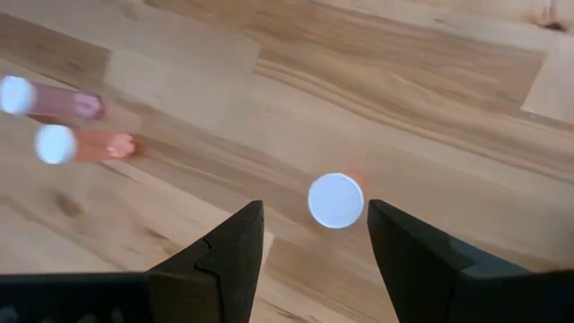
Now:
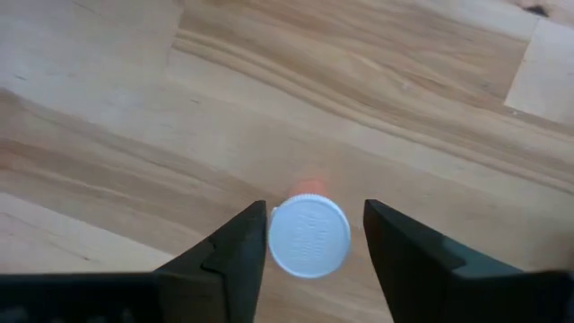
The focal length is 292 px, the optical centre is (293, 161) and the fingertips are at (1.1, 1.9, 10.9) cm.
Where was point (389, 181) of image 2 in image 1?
[415, 174]
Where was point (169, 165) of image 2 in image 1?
[247, 156]
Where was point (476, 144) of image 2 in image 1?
[494, 143]
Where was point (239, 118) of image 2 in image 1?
[299, 123]
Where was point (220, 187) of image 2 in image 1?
[281, 173]
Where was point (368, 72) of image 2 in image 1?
[398, 86]
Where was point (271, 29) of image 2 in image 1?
[324, 56]
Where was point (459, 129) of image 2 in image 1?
[478, 131]
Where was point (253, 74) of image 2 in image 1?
[310, 90]
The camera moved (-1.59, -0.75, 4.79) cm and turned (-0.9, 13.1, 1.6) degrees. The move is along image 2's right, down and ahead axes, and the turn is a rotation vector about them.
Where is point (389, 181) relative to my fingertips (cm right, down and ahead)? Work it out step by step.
Match in image 1: (415, 174)
Lens distortion: small
With the camera's turn undone = (415, 174) rotated by (0.9, -13.1, -1.6) degrees = (342, 166)
Shift in x = 342 - 389 = -47 px
Pixels from centre = 342 - 293 = 49 px
Depth = (focal length * move right - pixels from centre * move ahead) / shift = (292 * (-1.59) - 49 * 4.79) / (-47) = (-464.28 - 234.71) / (-47) = -698.99 / (-47) = 14.9 cm
Right of the camera = (x - centre x) * depth / focal length = (389 - 293) * 14.9 / 292 = 4.9 cm
Down from the camera = (y - centre y) * depth / focal length = (181 - 161) * 14.9 / 292 = 1.0 cm
Offset = (right, down, depth) - fingertips = (4.9, 1.0, 14.9) - (1.1, 1.9, 10.9) = (3.8, -0.9, 4.0) cm
Between the fingers? no
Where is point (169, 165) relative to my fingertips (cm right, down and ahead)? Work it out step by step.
Match in image 1: (247, 156)
Lens distortion: small
With the camera's turn undone = (247, 156) rotated by (0.9, -13.1, -1.6) degrees = (174, 153)
Shift in y = 153 - 165 = -12 px
Pixels from centre = 153 - 161 = -8 px
Depth = (focal length * move down - pixels from centre * move ahead) / shift = (292 * (-0.75) - (-8) * 4.79) / (-12) = (-219 - (-38.32)) / (-12) = -180.68 / (-12) = 15.1 cm
Right of the camera = (x - centre x) * depth / focal length = (169 - 293) * 15.1 / 292 = -6.4 cm
Down from the camera = (y - centre y) * depth / focal length = (165 - 161) * 15.1 / 292 = 0.2 cm
Offset = (right, down, depth) - fingertips = (-6.4, 0.2, 15.1) - (1.1, 1.9, 10.9) = (-7.5, -1.7, 4.2) cm
Between the fingers? no
